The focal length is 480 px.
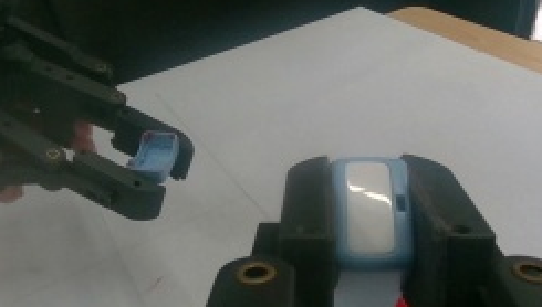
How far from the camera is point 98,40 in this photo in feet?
3.646

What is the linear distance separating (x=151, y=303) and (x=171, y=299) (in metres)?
0.011

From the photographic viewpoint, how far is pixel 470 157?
1.114 feet

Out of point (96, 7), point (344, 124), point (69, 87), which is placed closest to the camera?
point (69, 87)

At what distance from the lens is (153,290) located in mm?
286

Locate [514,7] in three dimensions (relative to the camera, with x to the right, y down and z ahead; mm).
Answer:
(714, -430, 1352)

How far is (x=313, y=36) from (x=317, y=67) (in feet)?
0.281

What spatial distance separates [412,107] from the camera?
0.411 metres

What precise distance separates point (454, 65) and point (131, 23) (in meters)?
0.848

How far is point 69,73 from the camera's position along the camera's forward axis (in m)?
0.243

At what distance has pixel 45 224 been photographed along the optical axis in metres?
0.354

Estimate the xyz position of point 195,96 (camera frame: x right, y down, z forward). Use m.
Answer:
(-0.072, -0.056, 0.482)

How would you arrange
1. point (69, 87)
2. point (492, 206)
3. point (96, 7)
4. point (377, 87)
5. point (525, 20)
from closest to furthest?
point (69, 87)
point (492, 206)
point (377, 87)
point (96, 7)
point (525, 20)

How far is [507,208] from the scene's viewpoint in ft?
0.957

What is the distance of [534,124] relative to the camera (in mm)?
361

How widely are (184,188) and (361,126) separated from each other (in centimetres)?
15.0

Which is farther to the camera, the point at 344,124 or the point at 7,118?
the point at 344,124

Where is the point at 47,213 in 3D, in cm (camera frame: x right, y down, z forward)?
(-15.9, 4.3, 36.3)

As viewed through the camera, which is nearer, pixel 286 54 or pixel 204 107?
pixel 204 107

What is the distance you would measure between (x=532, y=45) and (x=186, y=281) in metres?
0.458

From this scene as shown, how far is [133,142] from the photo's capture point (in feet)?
0.816

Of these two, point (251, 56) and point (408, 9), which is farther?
point (408, 9)

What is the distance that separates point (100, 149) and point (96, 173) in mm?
231
